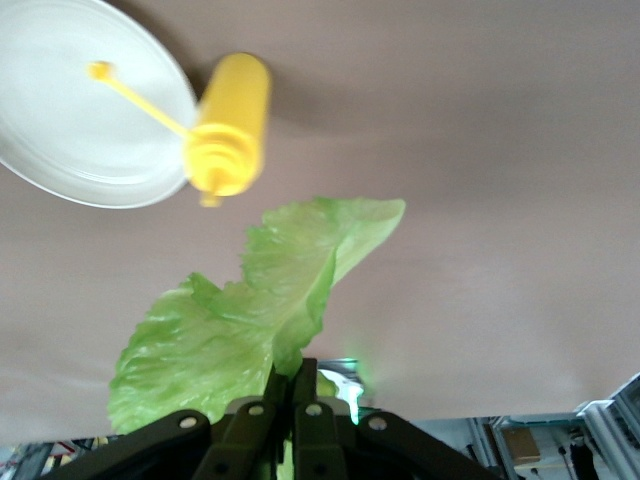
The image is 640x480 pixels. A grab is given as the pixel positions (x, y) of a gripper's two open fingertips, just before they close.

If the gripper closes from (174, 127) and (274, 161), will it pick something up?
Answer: Yes

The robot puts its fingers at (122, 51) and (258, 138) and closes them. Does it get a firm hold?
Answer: No

